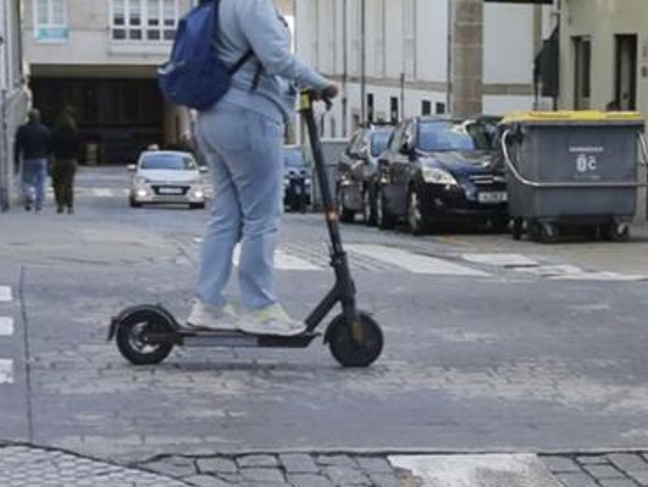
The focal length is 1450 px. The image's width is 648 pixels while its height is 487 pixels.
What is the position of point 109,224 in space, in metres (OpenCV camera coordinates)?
(-2.47, -0.22, 16.61)

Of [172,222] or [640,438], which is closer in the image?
[640,438]

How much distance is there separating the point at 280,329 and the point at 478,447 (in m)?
1.25

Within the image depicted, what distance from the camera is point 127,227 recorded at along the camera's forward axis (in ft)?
52.2

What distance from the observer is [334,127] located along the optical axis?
4848 cm

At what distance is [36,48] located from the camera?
5945 centimetres

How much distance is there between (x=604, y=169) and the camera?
1625 centimetres

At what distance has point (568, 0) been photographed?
24795 millimetres

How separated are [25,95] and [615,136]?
29797 mm

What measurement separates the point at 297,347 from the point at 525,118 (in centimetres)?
1001

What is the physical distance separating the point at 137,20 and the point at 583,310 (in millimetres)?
53445

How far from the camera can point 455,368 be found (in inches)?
272

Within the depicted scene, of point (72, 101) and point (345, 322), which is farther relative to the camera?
point (72, 101)

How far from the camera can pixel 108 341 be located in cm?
701

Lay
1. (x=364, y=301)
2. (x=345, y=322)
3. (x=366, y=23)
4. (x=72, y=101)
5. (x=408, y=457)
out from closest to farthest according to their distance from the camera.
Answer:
(x=408, y=457)
(x=345, y=322)
(x=364, y=301)
(x=366, y=23)
(x=72, y=101)

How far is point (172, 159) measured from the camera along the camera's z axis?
1460 inches

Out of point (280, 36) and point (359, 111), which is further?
point (359, 111)

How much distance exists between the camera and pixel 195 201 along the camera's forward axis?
35566 millimetres

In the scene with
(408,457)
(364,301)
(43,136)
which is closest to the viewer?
(408,457)

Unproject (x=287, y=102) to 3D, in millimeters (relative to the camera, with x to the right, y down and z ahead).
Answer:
(-162, -618, 6342)

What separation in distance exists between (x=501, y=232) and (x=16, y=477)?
1460 centimetres

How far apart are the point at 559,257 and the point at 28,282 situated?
667 cm

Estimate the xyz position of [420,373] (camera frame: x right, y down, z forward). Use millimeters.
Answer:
(450, 605, 6775)
